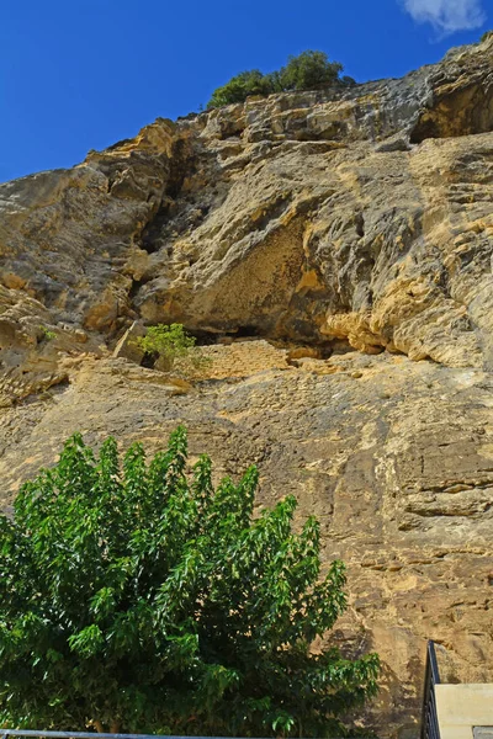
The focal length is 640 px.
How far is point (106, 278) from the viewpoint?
17.2 m

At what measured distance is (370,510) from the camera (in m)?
8.44

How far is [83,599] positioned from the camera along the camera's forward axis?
501 centimetres

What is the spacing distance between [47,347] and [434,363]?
8.27 metres

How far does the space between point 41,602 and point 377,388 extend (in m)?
7.09

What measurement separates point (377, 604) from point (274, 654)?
2095 mm

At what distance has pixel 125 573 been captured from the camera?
5.04 meters

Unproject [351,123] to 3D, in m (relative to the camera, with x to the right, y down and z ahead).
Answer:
(3.16, -7.36, 19.23)

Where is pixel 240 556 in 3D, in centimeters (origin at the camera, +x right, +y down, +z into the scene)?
(-5, 155, 534)

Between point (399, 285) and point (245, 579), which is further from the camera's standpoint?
point (399, 285)

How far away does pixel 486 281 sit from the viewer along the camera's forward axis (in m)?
11.5

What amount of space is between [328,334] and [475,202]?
436 cm

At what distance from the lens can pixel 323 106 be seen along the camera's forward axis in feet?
67.2

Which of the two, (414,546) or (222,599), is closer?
(222,599)

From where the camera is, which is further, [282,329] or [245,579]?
[282,329]

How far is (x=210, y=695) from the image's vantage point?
4594mm

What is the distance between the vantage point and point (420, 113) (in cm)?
1834

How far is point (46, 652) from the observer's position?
4680 mm

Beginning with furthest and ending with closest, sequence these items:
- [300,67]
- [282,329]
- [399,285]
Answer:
[300,67] > [282,329] > [399,285]

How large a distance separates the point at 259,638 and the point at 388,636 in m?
2.17

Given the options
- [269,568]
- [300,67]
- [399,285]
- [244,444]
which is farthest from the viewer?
[300,67]

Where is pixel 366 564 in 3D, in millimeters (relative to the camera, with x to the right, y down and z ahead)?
(1418, 2306, 7582)

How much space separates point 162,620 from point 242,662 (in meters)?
0.94
